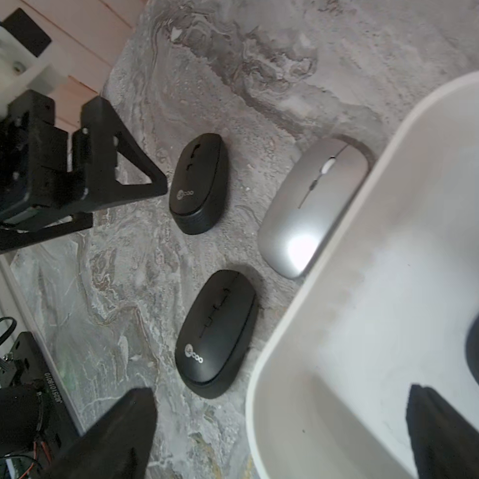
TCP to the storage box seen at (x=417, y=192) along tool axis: 15 centimeters.
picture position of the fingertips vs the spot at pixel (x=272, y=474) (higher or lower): Higher.
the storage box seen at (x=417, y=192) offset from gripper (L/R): 9 centimeters right.
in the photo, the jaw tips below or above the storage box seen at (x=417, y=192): Below.
